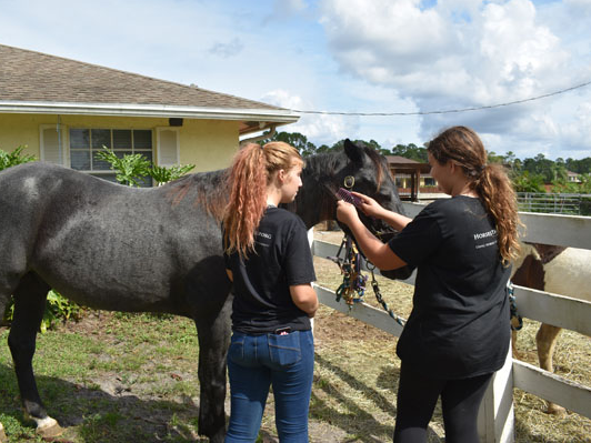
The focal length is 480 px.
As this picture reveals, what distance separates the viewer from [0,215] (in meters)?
3.15

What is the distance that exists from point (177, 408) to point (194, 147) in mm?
6069

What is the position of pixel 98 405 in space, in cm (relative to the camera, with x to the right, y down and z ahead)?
(-162, 151, 387)

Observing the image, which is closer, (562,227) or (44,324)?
(562,227)

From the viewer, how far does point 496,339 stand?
6.58 ft

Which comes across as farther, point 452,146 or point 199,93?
point 199,93

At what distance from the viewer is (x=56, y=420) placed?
356 centimetres

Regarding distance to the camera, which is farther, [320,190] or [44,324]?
[44,324]

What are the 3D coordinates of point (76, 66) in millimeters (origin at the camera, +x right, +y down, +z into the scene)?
(-4786, -3393, 10247)

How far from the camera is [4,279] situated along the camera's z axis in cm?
320

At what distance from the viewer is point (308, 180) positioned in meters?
3.24

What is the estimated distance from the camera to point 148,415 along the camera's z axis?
3723mm

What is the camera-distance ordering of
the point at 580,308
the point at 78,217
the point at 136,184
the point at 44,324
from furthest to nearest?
the point at 136,184
the point at 44,324
the point at 78,217
the point at 580,308

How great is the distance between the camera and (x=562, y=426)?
11.2 feet

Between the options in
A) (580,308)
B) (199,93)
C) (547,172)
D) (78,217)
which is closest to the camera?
(580,308)

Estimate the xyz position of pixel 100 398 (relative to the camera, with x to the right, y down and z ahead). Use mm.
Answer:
(-1668, 1510, 4027)

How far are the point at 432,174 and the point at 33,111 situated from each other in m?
7.39

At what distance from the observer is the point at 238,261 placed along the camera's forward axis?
78.7 inches

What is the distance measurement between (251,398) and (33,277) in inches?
93.3

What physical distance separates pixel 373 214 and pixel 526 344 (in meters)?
3.81

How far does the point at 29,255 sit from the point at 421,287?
261 centimetres

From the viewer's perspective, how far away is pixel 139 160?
684 centimetres

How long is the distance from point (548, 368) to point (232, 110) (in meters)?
6.63
